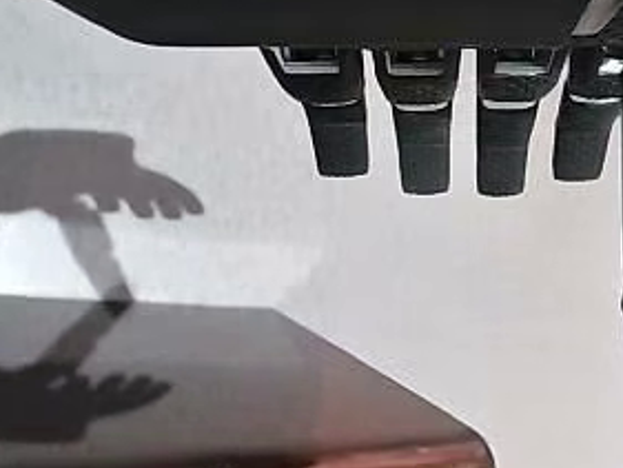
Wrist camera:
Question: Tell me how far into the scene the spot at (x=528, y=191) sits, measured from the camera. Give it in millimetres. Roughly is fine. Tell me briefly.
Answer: Around 970 mm.

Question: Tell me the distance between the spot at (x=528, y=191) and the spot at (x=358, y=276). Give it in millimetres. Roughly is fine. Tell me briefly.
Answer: Around 288 mm.

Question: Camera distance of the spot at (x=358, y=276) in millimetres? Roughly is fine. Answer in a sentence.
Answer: The camera is 861 mm from the spot at (x=358, y=276).

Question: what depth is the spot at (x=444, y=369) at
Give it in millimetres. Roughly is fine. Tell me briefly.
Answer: 921 mm.

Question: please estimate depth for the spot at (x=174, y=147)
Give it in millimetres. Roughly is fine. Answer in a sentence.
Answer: It's about 767 mm away.

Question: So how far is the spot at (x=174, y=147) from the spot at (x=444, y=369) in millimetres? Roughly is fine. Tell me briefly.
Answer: Best guess: 428 mm.

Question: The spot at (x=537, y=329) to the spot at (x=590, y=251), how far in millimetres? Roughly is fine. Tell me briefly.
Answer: About 151 mm apart.

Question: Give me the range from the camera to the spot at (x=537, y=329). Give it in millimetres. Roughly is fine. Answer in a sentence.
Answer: It's about 986 mm away.

